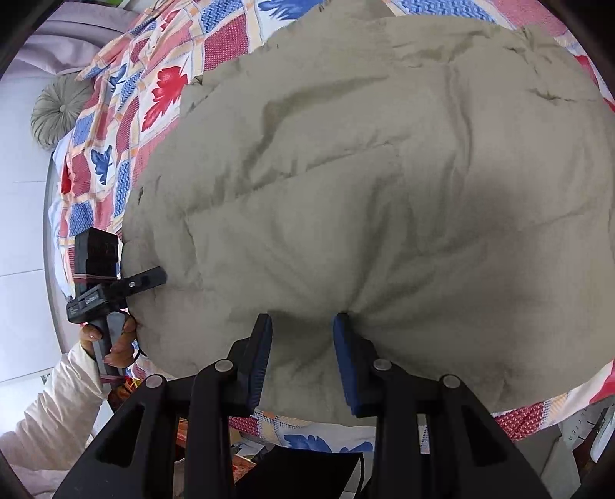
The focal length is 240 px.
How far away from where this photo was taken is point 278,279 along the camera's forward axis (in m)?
0.134

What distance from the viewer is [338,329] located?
10.5cm

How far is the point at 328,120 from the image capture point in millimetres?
113

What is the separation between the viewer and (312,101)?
11.7cm

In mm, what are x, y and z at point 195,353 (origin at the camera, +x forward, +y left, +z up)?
(183, 94, -81)

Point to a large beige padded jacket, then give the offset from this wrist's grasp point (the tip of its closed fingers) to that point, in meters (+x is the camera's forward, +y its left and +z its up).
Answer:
(384, 184), offset (-0.028, -0.038, 0.073)

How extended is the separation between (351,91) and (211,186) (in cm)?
11.0

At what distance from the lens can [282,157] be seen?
126 millimetres

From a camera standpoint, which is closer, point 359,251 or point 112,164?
point 359,251

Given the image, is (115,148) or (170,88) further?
(115,148)

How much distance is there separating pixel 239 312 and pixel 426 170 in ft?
0.450

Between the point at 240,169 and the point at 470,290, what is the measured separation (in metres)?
0.146

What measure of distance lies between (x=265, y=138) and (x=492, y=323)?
0.162 metres

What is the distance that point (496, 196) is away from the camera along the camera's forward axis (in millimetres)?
76

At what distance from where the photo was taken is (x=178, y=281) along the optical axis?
0.612ft

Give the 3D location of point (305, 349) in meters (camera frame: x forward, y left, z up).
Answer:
(0.135, -0.002, -0.052)

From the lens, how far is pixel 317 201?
0.382 ft

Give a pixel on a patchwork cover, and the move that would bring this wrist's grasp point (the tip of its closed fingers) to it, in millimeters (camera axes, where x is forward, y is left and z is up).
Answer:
(127,127), offset (216, 379, 330)

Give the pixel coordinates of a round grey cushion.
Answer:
(58,111)

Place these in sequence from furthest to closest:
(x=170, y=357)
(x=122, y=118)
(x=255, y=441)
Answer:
(x=255, y=441)
(x=122, y=118)
(x=170, y=357)
